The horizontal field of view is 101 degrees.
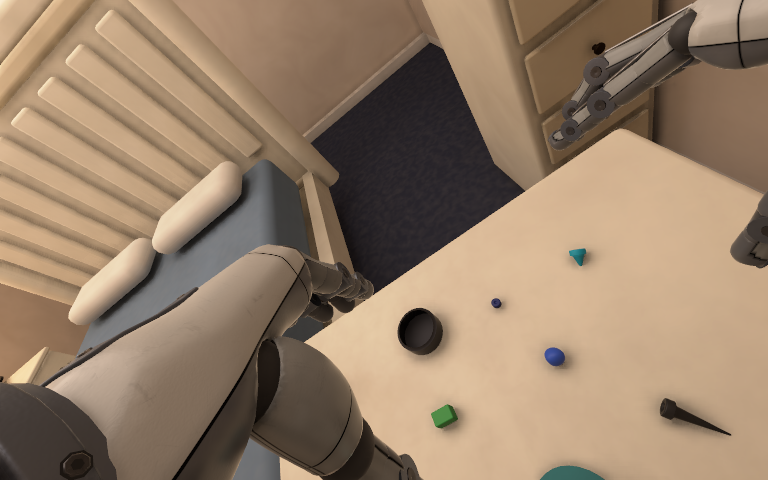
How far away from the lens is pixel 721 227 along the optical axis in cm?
45.6

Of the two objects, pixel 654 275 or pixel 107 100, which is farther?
pixel 107 100

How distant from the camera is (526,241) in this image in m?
0.61

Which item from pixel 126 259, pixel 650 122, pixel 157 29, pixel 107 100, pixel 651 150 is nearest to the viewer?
pixel 651 150

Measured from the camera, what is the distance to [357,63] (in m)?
3.03

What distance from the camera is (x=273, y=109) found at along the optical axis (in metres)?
1.84

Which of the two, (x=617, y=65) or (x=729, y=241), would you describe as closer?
(x=617, y=65)

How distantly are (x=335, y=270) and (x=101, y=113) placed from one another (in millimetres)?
2125

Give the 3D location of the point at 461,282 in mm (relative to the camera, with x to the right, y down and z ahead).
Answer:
(155, 85, 638)

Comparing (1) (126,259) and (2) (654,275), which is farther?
(1) (126,259)

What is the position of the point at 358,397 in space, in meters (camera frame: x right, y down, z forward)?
(-0.050, 0.311, 0.629)

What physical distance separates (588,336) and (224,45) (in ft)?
10.64

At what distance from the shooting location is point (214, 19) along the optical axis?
8.290 feet

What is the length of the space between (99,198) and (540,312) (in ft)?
7.83

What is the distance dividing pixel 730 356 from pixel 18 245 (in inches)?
121.42

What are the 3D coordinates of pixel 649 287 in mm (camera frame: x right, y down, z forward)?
(388, 69, 465)

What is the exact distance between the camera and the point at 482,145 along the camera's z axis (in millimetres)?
1910

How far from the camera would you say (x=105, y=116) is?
5.347ft

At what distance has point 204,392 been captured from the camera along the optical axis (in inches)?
2.69

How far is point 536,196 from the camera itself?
0.65 meters

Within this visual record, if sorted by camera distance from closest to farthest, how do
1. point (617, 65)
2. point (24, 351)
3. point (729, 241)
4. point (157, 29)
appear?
point (617, 65)
point (729, 241)
point (157, 29)
point (24, 351)

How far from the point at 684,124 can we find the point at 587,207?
35.54 inches

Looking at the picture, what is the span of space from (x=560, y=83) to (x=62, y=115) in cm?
224.9
